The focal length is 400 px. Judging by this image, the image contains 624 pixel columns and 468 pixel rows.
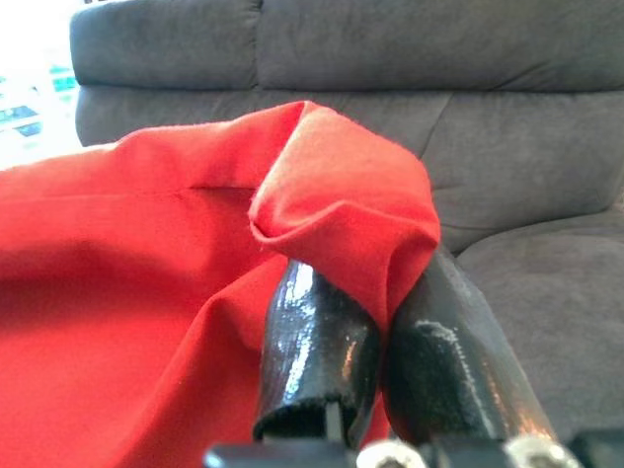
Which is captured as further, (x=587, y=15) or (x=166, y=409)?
(x=587, y=15)

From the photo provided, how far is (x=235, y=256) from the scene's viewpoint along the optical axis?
0.10m

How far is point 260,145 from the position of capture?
0.315 ft

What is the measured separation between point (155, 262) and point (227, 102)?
2.988 feet

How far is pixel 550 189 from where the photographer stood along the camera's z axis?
621 mm

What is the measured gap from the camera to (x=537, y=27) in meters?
0.58

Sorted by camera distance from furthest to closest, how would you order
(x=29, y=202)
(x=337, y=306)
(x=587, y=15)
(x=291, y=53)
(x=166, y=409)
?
(x=291, y=53) > (x=587, y=15) > (x=29, y=202) > (x=166, y=409) > (x=337, y=306)

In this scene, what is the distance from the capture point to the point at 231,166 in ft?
0.32

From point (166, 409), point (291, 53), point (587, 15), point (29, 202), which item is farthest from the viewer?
point (291, 53)

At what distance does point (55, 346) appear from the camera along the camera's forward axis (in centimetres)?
11.0

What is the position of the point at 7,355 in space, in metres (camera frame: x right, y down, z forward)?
(-0.083, 0.033, 0.110)

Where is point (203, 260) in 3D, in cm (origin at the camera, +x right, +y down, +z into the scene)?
(-2.8, 0.7, 10.2)

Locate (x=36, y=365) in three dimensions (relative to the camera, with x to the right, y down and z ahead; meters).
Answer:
(-0.074, 0.035, 0.108)

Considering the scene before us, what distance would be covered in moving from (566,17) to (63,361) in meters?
0.72

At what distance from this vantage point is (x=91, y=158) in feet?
0.34

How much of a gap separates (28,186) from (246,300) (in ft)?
0.23

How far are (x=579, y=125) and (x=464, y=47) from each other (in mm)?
212

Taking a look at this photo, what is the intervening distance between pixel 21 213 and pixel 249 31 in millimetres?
868

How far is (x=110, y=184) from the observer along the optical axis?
4.10 inches

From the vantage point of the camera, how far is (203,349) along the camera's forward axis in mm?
88

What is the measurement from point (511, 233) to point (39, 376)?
2.193 ft

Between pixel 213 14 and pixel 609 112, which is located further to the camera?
pixel 213 14
